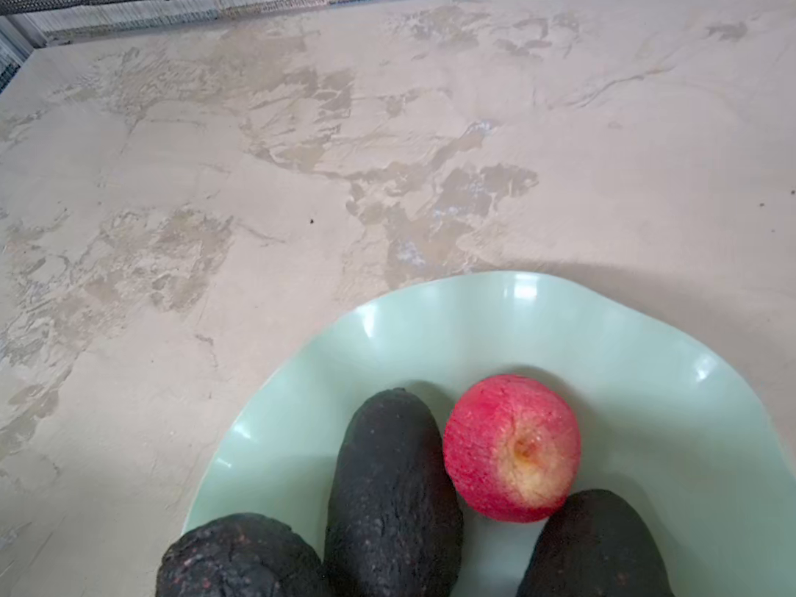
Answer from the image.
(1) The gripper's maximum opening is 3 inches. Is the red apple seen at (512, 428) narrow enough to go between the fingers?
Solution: yes
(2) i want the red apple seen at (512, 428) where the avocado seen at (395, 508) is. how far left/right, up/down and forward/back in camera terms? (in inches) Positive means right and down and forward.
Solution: -1.7, 1.1, 0.2
